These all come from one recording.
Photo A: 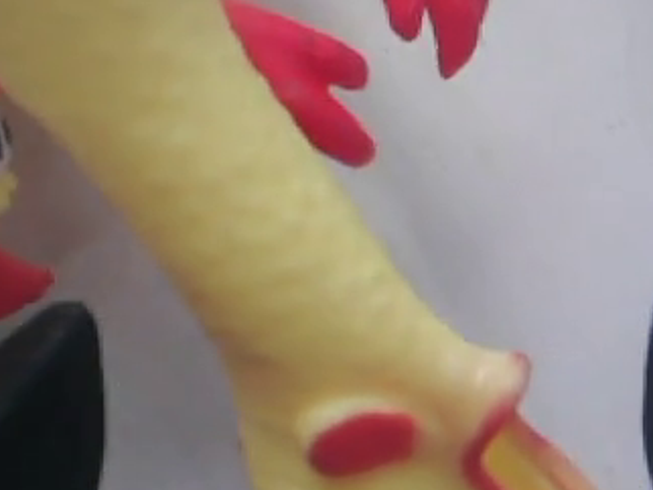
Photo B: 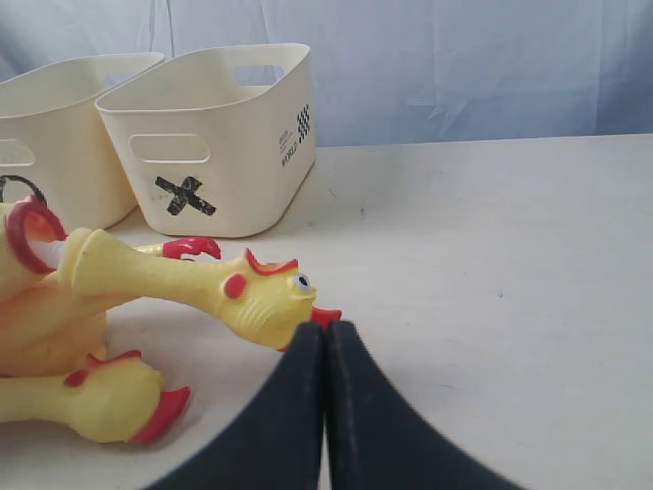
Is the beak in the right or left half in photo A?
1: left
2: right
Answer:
2
